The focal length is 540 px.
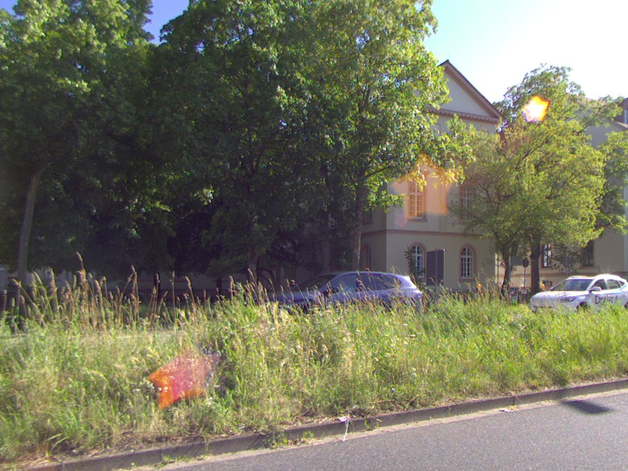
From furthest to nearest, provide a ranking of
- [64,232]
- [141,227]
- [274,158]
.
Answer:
[141,227] → [274,158] → [64,232]

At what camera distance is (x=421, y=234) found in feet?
116

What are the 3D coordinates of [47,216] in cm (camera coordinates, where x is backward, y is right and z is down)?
(-2287, -1101, -75)

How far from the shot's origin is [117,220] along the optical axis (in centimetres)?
2507

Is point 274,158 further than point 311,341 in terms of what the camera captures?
Yes

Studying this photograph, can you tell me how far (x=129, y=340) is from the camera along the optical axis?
5718mm

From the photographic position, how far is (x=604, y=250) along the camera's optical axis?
4547 centimetres

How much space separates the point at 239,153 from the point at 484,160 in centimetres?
1617

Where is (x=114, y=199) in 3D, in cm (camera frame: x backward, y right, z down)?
(-2549, -921, -155)

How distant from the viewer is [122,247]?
87.9 feet

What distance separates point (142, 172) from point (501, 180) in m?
20.0

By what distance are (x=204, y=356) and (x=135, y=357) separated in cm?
66

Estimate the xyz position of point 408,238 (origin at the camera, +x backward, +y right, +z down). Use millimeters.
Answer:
(-35096, 6165, 174)

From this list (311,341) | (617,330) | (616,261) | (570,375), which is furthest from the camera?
(616,261)

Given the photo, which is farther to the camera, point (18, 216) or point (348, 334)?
point (18, 216)

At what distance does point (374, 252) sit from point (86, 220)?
18.0m

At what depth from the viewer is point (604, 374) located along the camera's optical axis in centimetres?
714

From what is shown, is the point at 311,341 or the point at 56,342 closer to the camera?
the point at 56,342

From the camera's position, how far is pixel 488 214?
100ft

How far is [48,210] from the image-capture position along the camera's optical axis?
75.6ft

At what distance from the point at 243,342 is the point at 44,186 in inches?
744

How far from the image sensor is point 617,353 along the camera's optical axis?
7754mm

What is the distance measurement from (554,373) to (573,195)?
25.7m
